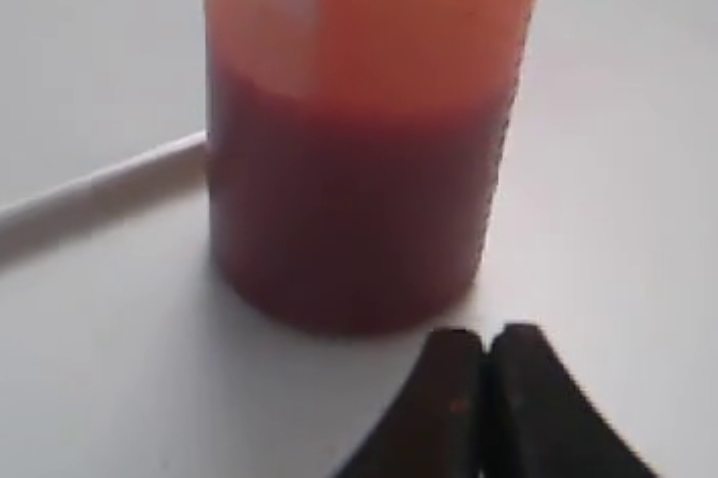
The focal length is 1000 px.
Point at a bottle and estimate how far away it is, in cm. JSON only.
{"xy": [365, 15], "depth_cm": 17.8}
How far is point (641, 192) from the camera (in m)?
0.299
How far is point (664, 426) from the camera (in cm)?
23.1
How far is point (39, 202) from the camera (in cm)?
24.2
